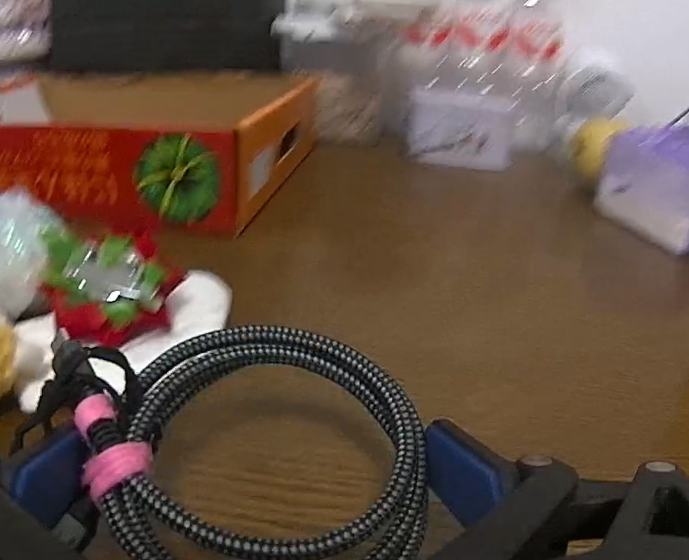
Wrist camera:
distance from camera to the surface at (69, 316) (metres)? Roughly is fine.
Around 0.21 m.
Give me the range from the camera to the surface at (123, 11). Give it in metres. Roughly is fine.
Around 0.52 m.
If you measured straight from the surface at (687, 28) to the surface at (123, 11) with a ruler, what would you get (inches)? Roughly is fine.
Around 26 in.
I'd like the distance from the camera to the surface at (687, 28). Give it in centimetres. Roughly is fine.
Around 56 cm.
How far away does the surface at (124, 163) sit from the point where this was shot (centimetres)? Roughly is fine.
Around 33 cm.
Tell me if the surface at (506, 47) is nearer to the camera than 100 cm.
Yep.
